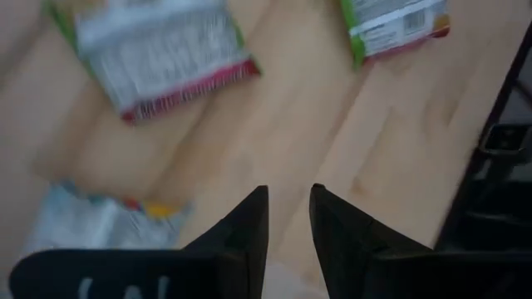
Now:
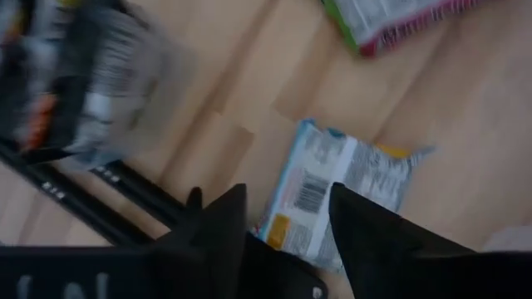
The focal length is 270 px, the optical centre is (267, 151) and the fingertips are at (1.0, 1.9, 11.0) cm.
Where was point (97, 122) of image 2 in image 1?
out of view
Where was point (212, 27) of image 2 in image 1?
out of view
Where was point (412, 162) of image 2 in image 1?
[174, 221]
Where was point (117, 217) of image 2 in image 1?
out of view
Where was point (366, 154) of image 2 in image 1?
[126, 219]
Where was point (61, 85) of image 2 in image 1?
out of view
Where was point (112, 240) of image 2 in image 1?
out of view
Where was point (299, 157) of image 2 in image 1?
[49, 227]
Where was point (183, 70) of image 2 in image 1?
out of view
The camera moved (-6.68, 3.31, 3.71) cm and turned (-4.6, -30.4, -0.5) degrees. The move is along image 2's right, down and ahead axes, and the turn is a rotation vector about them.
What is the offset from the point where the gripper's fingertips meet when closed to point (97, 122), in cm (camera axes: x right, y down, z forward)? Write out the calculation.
Same point in image 1: out of view, so can't triangulate
Depth ≈ 17.2 cm
Right of the camera ≈ -11.0 cm
Down from the camera ≈ -1.9 cm
Offset = (right, down, depth) - fingertips = (-11.0, -1.9, 17.2) - (1.0, 1.9, 11.0) = (-12.0, -3.8, 6.2) cm
If I closed now, would that point be between the fingertips? no
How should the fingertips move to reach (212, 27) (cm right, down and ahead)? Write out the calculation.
Same point in image 1: out of view, so can't triangulate
Depth ≈ 25.9 cm
Right of the camera ≈ -5.4 cm
Down from the camera ≈ -12.0 cm
Offset = (right, down, depth) - fingertips = (-5.4, -12.0, 25.9) - (1.0, 1.9, 11.0) = (-6.4, -13.9, 14.9) cm
If I closed now, would that point be between the fingertips? no
